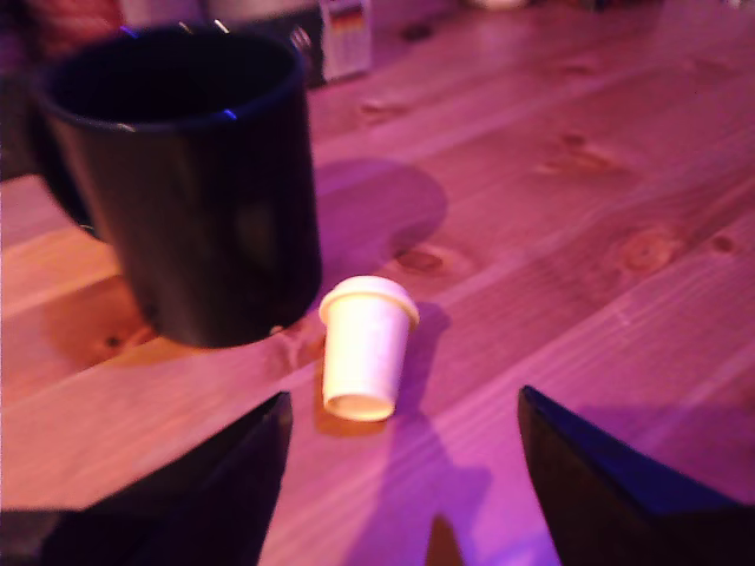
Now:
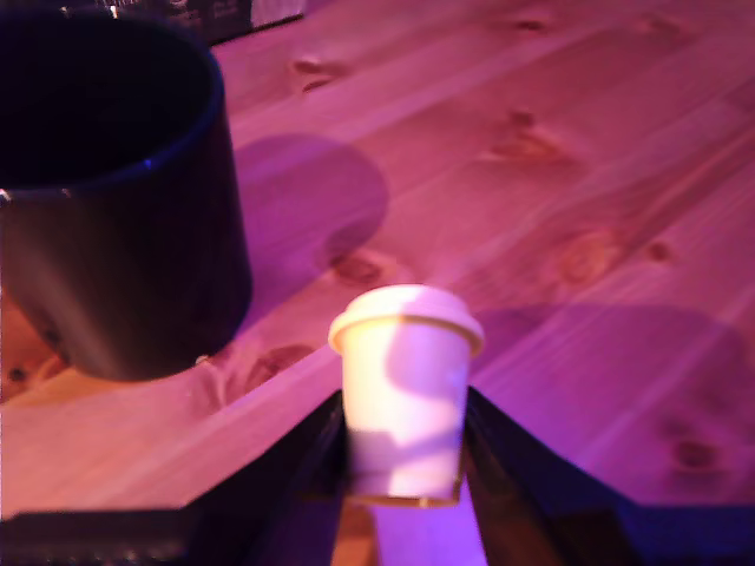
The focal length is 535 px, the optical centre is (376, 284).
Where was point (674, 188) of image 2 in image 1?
[733, 191]
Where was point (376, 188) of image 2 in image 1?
[436, 196]
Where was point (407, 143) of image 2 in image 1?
[463, 161]
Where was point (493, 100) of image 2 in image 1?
[544, 127]
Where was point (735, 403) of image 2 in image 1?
out of view
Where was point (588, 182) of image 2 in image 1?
[643, 187]
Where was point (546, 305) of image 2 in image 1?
[610, 290]
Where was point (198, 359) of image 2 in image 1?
[273, 329]
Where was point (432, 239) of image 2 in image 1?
[490, 236]
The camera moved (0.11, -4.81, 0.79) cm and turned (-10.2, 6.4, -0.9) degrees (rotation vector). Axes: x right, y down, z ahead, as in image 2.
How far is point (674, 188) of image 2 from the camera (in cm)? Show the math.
In image 1: (733, 191)
Lens distortion: small
Without the rotation = (733, 191) rotated by (10.2, -6.4, 0.9) degrees = (668, 104)
Shift in y = 104 - 188 = -84 px
Pixels from centre = 104 - 284 = -180 px
Depth = (focal length * move down - pixels from centre * move ahead) / shift = (535 * (-4.81) - (-180) * 0.79) / (-84) = (-2573.35 - (-142.2)) / (-84) = -2431.15 / (-84) = 28.9 cm
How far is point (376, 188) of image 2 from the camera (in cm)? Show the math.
In image 1: (436, 196)
Lens distortion: small
Without the rotation = (436, 196) rotated by (10.2, -6.4, 0.9) degrees = (379, 96)
Shift in y = 96 - 188 = -92 px
Pixels from centre = 96 - 284 = -188 px
Depth = (focal length * move down - pixels from centre * move ahead) / shift = (535 * (-4.81) - (-188) * 0.79) / (-92) = (-2573.35 - (-148.52)) / (-92) = -2424.83 / (-92) = 26.4 cm
